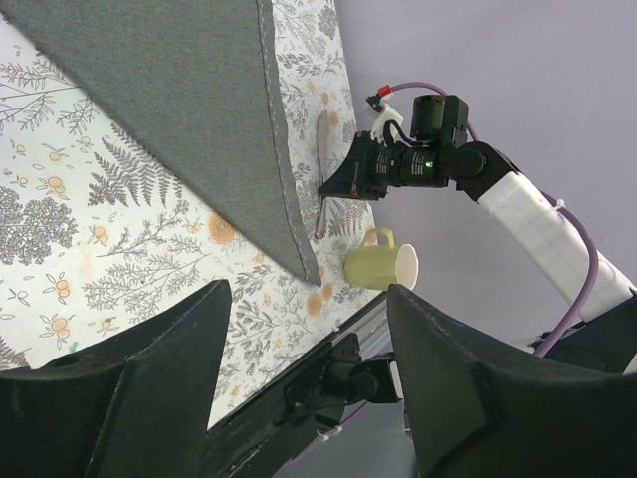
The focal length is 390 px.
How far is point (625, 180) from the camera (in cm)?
57.3
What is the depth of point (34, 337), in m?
0.34
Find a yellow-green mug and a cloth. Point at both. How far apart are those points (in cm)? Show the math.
Yellow-green mug: pixel (379, 266), depth ≈ 64.6 cm
Cloth: pixel (182, 72), depth ≈ 46.6 cm
Difference across the image ≈ 36.2 cm
Depth difference = 64.6 - 46.6 = 18.0 cm
Distance = sqrt(difference across the image^2 + depth difference^2) = sqrt(36.2^2 + 18.0^2) = 40.4 cm
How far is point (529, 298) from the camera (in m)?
0.71
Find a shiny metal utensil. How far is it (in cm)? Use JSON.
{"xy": [323, 126], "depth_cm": 68.1}
